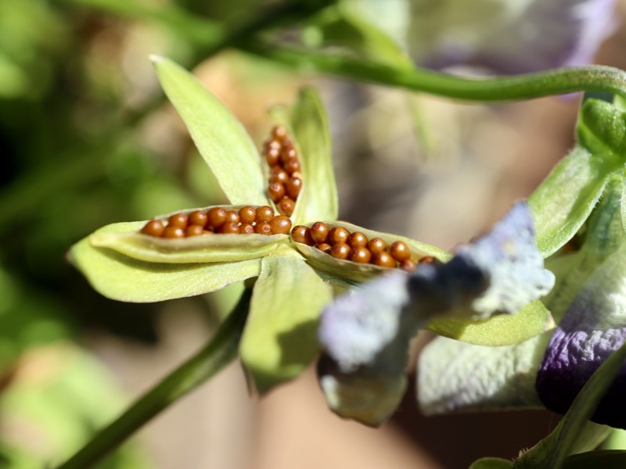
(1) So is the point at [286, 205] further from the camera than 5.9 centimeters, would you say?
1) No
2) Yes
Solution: 2)
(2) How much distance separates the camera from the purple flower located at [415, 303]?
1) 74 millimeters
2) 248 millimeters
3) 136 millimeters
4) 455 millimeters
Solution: 1)
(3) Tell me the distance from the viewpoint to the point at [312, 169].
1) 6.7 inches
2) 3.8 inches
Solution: 2)
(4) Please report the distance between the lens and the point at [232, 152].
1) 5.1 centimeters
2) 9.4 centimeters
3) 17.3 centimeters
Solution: 2)
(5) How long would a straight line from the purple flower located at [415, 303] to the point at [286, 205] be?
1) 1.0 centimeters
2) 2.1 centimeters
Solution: 2)
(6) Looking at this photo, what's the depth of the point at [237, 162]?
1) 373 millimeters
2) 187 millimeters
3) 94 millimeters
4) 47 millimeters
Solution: 3)
